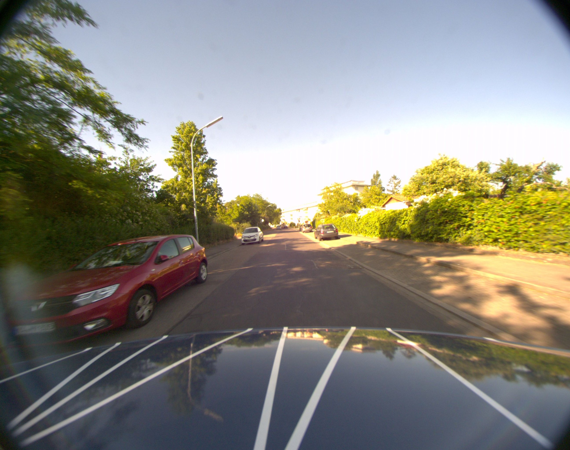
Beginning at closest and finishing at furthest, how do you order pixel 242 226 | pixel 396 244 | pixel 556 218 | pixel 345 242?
1. pixel 556 218
2. pixel 396 244
3. pixel 345 242
4. pixel 242 226

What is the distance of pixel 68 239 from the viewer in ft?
19.4

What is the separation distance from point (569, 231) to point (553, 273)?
1125 millimetres

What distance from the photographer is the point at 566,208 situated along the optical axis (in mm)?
4809

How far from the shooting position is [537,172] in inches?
486

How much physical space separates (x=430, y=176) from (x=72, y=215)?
687 inches

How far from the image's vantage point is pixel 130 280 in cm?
335

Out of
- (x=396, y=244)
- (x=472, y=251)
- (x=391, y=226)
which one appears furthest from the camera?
(x=391, y=226)

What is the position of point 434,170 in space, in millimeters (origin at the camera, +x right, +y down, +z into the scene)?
(8337, -3185, 11240)

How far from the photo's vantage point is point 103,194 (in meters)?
5.81

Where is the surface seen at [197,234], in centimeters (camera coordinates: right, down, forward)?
(-612, 54, 1382)

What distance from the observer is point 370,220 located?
14844 millimetres

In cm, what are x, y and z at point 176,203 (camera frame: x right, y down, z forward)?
(-761, -166, 1394)

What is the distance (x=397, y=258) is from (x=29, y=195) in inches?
532

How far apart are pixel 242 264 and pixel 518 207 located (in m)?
9.65

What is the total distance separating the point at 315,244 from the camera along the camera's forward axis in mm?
16531

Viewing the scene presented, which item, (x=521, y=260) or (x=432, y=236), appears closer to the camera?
(x=521, y=260)

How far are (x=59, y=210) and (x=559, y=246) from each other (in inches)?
603

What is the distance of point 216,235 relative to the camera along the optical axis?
17650 mm

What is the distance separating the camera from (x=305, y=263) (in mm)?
8602

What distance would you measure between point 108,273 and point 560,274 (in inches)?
386

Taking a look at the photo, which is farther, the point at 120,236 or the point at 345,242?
the point at 345,242

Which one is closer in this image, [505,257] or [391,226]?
[505,257]
